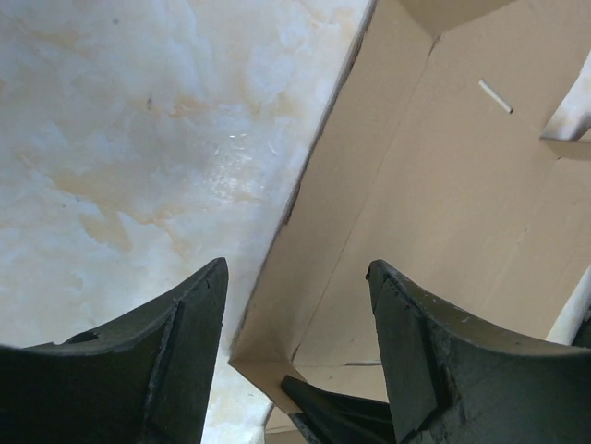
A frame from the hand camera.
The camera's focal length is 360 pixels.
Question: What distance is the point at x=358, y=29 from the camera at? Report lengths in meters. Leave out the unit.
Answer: 0.209

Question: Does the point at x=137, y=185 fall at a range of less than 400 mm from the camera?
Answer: yes

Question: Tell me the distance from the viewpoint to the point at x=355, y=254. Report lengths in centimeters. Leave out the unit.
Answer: 27.4

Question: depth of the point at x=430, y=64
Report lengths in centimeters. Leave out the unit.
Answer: 24.6

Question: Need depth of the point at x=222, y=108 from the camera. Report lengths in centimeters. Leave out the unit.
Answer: 18.5

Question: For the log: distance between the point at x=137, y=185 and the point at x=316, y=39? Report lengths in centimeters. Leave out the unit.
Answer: 12.4

